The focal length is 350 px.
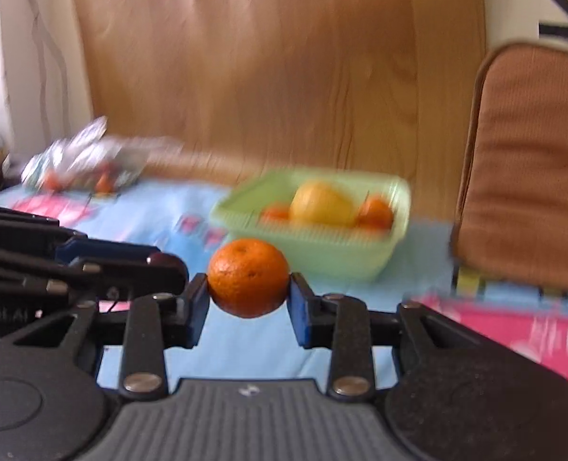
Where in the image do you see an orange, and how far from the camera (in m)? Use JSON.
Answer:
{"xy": [248, 276], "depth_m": 0.129}

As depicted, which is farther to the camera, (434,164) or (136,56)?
(136,56)

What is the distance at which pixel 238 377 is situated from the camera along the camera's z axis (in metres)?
0.210

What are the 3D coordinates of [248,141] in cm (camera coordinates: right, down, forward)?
(-5.5, -14.0, 54.3)

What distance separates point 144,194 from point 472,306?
1.516 ft

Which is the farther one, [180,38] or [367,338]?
[180,38]

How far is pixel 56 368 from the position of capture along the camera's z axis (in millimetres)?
53

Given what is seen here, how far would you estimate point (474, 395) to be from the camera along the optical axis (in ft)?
0.167

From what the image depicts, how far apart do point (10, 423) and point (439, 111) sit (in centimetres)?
46.8

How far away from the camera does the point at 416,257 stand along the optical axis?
33.5cm

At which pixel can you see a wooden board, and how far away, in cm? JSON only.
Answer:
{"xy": [279, 60], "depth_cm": 44.8}

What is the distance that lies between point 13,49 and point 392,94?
829 millimetres

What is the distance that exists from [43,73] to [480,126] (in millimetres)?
923

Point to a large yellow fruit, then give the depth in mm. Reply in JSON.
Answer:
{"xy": [322, 204], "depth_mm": 325}

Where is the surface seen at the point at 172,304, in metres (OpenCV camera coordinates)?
(-0.032, 0.022, 0.099)

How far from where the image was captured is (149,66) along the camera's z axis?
562 mm

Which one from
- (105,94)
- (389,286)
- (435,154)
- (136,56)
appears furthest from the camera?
(105,94)

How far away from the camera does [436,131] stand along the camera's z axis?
1.350ft

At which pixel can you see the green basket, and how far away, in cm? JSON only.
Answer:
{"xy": [369, 261], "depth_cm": 27.6}

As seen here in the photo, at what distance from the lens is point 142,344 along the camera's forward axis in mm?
70

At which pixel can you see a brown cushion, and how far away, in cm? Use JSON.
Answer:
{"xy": [549, 169], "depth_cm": 33.8}

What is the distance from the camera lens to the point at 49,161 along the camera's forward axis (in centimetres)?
51.4
